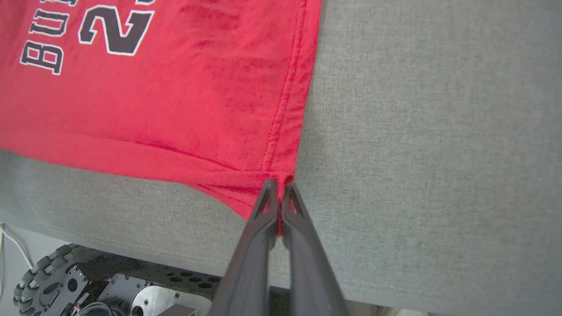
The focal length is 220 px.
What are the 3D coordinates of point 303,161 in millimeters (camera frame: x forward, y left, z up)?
(152, -16, -4)

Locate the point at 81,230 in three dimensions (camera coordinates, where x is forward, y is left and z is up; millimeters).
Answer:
(192, 182, -67)

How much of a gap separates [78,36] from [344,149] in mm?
246

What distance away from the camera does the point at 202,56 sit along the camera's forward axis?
16.1 cm

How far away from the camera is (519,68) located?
0.453 feet

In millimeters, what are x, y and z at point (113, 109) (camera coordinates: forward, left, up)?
(171, 133, 38)

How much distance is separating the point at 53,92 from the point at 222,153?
0.173 metres

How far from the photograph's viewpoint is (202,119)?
15.8 centimetres

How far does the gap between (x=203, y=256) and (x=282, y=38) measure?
177mm

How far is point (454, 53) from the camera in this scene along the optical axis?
14.4 centimetres

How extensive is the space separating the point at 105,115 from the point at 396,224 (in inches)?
9.21

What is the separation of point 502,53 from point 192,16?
22.5 centimetres

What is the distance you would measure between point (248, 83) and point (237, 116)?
2.5 cm

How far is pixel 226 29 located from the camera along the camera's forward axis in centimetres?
16.3

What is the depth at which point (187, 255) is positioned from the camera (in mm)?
175

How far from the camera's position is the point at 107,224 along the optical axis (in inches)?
7.39

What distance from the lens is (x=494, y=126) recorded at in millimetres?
136

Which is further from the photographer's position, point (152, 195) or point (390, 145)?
point (152, 195)

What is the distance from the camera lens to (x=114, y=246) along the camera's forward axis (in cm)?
18.5

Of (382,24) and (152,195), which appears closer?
(382,24)

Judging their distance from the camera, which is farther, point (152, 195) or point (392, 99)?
point (152, 195)
